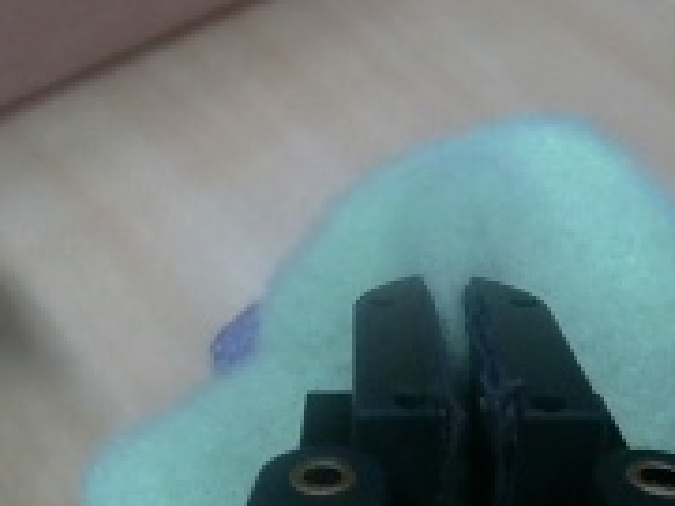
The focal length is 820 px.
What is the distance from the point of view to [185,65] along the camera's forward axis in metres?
0.293

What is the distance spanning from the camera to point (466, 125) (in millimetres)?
279

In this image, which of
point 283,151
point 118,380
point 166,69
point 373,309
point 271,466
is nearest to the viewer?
point 271,466

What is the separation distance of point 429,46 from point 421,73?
15 millimetres

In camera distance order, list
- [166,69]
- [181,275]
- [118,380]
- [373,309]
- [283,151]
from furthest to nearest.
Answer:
[166,69] > [283,151] > [181,275] > [118,380] > [373,309]

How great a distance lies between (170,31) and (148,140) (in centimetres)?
5.1

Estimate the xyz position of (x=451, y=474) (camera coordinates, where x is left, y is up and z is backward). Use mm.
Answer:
(-12, -22, -81)

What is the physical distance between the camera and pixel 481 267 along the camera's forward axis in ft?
0.376

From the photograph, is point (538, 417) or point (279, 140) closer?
point (538, 417)

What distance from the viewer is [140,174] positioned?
261 mm

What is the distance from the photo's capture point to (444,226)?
0.387 feet

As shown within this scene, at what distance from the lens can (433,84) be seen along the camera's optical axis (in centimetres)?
29.1

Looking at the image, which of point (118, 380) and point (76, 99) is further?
point (76, 99)

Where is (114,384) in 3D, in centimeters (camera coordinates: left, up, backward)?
(5.9, -3.5, -21.6)

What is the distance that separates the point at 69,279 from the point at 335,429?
6.65 inches

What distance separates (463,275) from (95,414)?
0.432 feet

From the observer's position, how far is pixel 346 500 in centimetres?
6.7

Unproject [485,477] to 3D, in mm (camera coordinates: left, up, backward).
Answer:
(-15, -23, -80)

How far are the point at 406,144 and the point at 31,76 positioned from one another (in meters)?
0.123

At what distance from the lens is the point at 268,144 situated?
0.889ft

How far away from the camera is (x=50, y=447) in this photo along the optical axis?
0.672 feet

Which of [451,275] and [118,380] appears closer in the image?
[451,275]

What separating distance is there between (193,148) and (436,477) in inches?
8.19
